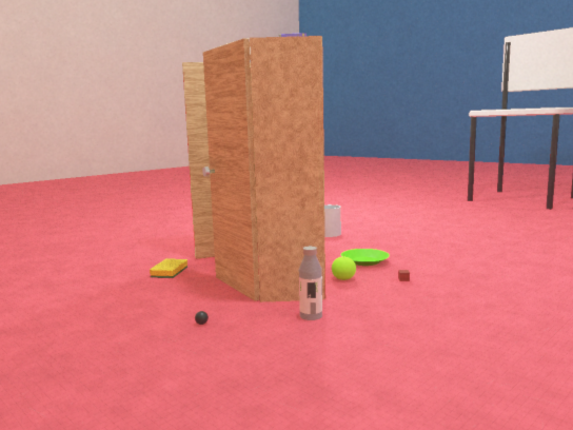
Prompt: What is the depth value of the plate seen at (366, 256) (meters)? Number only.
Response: 1.54

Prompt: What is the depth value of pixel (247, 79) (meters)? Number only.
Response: 1.09

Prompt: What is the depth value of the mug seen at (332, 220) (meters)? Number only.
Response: 1.82

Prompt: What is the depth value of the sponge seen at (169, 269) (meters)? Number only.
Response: 1.40

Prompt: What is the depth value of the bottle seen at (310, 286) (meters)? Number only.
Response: 1.06

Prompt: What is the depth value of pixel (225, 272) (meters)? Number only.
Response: 1.32

